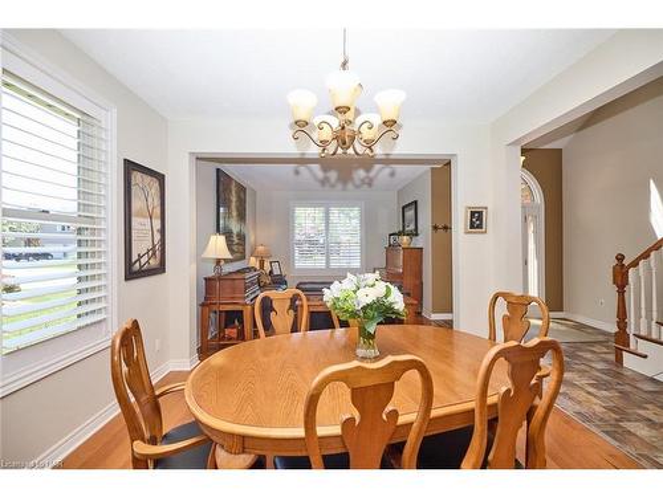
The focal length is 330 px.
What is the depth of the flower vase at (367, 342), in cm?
166.7
